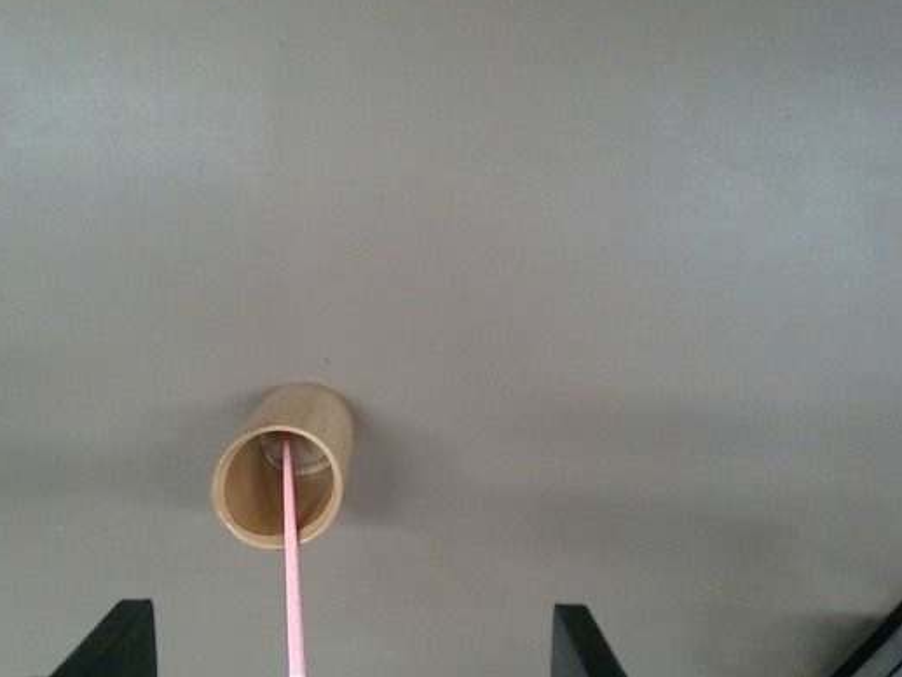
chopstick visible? Yes.
